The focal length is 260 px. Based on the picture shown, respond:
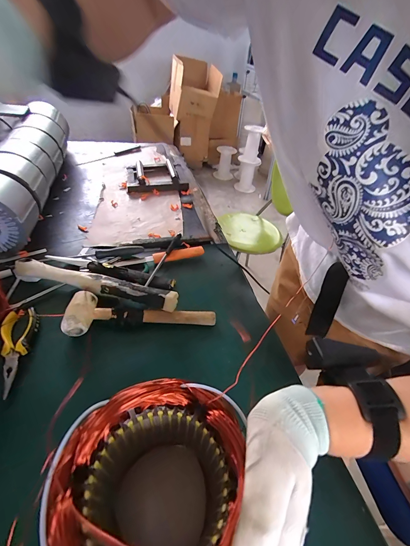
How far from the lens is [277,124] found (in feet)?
0.797

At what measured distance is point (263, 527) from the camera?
0.151 m

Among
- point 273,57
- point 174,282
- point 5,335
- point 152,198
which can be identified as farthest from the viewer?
point 152,198

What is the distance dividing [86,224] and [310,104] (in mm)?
675

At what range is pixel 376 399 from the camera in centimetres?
21.5

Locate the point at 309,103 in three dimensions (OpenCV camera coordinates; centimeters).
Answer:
(8.1, -13.2, 19.7)

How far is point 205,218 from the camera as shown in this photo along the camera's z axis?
0.773 metres

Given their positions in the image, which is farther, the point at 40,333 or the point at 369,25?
the point at 40,333

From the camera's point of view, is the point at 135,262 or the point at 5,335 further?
the point at 135,262

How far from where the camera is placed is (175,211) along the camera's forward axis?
786 mm

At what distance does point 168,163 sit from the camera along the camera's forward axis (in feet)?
3.183

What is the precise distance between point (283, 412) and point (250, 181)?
2825 mm

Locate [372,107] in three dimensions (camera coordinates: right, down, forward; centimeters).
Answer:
(11.0, -10.9, 16.7)

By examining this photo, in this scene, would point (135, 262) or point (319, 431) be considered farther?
point (135, 262)

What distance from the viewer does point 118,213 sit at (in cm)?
78.5

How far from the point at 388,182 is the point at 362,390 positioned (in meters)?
0.171

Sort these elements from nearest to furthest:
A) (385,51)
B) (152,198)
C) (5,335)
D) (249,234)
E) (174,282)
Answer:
1. (385,51)
2. (5,335)
3. (174,282)
4. (152,198)
5. (249,234)

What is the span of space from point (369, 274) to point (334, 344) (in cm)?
7.9

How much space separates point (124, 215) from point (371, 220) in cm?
69.3

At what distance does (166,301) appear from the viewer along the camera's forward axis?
466 mm

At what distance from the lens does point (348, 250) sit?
249 mm

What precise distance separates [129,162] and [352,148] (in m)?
1.140

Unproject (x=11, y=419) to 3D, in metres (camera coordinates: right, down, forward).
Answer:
(-0.267, 0.202, 0.368)
